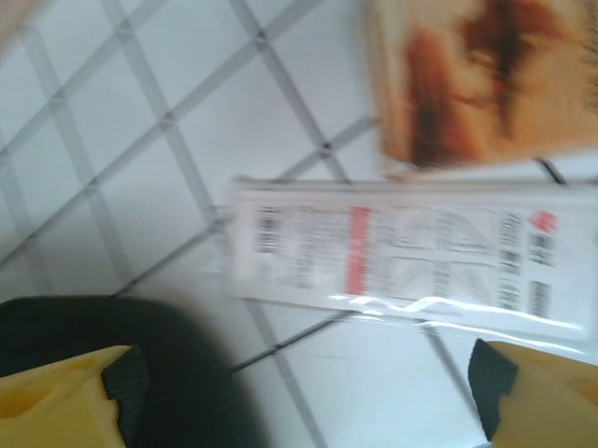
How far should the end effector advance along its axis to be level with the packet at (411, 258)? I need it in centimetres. Around 11.8 cm to go.
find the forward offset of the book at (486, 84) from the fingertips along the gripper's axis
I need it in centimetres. Still 13.9 cm.
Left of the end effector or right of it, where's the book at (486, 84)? I'm going with right.
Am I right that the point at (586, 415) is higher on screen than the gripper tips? No.
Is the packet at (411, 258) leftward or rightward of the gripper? Should be right.
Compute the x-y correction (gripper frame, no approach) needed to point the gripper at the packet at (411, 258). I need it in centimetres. Move 6.4 cm right and 4.0 cm down.
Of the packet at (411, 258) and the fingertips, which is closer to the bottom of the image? The fingertips are closer to the bottom edge than the packet at (411, 258).
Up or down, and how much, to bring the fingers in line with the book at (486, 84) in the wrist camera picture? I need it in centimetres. 5.4 cm up in the wrist view.
